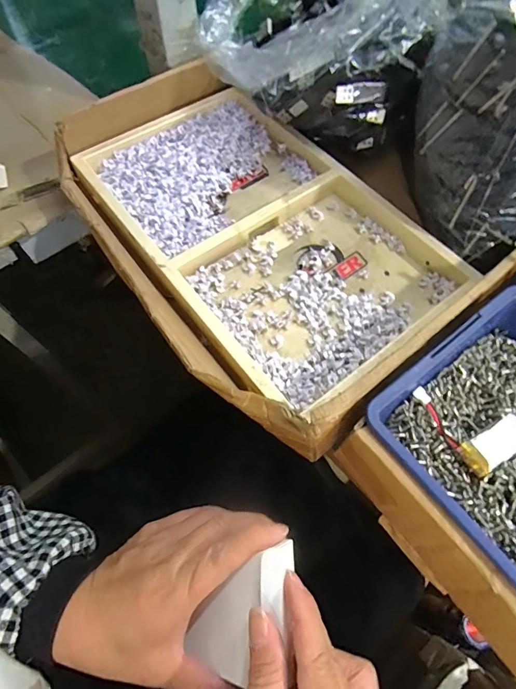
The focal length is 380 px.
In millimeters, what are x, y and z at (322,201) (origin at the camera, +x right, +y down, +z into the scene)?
(60, -133, 358)

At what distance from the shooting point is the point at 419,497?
0.654ft

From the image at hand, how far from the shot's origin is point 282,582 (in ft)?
0.70

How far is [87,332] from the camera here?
4.273 ft

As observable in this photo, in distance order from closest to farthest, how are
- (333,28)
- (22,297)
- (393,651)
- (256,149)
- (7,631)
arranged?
(7,631) < (333,28) < (256,149) < (393,651) < (22,297)

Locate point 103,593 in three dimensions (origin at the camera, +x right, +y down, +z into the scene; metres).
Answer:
(-0.093, 0.150, 0.230)

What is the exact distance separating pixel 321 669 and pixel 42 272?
120.1 cm

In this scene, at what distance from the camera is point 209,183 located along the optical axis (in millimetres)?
360

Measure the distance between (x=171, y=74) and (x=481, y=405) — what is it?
0.39 m

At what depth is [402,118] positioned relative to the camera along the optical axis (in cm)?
35.1

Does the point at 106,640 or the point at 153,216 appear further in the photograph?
the point at 153,216

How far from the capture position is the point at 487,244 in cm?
30.0

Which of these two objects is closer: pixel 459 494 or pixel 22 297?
pixel 459 494

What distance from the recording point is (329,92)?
1.073ft

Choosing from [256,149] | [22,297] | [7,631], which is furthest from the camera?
[22,297]

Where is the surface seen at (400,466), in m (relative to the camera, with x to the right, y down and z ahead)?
(0.077, 0.066, 0.205)

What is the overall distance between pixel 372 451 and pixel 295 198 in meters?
0.23

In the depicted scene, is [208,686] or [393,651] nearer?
[208,686]

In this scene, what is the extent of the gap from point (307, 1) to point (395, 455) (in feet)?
1.52

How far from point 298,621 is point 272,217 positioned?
287mm

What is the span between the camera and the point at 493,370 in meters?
0.25

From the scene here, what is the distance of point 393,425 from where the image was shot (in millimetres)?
231

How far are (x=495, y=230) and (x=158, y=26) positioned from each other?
1.136 feet
